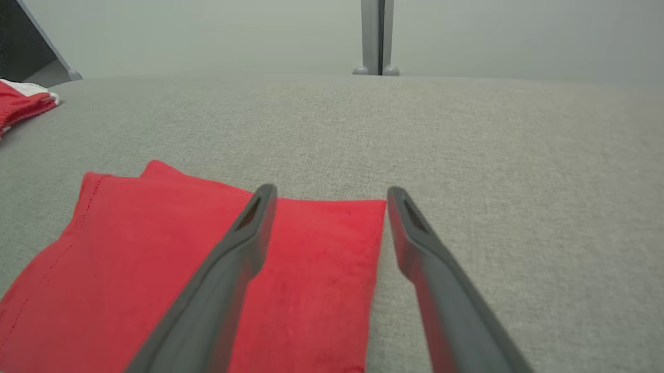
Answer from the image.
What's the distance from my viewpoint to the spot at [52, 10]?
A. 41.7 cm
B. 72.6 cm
B.

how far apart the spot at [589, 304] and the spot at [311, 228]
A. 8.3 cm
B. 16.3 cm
B.

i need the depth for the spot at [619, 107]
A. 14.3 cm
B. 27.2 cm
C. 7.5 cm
B.

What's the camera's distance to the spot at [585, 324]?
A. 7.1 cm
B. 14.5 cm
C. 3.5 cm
B.

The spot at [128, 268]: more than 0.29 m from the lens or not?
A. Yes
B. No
B.

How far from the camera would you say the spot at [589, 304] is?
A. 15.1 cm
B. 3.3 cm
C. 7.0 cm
A.

